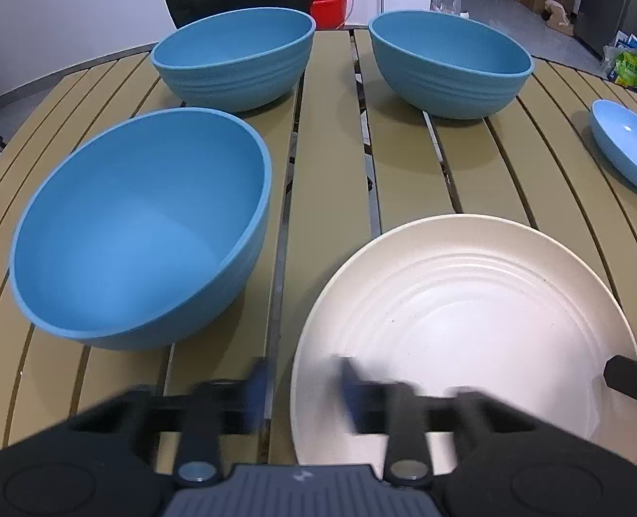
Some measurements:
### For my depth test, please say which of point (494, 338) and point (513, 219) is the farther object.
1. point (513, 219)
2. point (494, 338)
1

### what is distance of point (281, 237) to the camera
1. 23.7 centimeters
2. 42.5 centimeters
1

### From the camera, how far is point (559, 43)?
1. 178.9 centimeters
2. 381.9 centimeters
1

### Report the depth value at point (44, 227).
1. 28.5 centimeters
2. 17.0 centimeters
2

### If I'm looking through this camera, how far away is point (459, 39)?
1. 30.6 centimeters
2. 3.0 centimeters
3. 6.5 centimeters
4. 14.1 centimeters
1

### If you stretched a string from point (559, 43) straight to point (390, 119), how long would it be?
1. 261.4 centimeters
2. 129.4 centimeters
1

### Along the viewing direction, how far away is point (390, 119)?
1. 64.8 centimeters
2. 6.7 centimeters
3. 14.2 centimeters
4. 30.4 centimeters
4

